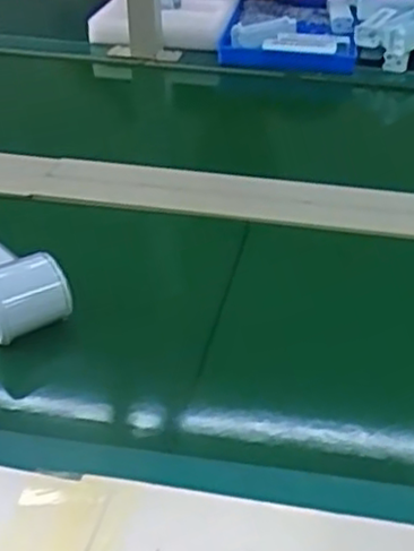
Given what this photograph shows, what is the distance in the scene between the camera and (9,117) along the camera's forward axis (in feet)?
3.859

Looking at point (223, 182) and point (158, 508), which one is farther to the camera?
point (223, 182)

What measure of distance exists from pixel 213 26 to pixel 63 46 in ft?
0.754

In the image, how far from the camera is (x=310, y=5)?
120.9cm

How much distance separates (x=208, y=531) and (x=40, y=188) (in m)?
0.452

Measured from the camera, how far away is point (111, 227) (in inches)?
28.70

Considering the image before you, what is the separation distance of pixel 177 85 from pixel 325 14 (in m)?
0.273

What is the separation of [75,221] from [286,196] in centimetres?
20.5

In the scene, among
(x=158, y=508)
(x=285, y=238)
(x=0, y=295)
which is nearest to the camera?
(x=158, y=508)

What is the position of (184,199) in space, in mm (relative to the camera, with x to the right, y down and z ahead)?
(-20, -75, 770)

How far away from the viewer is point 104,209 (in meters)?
0.743

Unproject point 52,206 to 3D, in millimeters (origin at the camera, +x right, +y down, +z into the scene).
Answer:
(-140, -64, 732)

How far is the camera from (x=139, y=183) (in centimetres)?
79.1

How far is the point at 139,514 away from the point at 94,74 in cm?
74.4

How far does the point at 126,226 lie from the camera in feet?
2.406

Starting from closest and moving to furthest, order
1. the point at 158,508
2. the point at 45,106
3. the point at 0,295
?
the point at 158,508, the point at 0,295, the point at 45,106

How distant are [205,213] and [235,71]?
14.32 inches

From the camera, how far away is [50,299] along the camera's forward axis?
0.613 m

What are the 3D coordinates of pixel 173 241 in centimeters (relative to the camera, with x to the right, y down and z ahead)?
(-3.0, -3.2, 73.7)

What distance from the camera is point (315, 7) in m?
1.200

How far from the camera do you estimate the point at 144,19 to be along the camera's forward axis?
1.127 m

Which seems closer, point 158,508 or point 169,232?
point 158,508

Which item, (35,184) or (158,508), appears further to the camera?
(35,184)
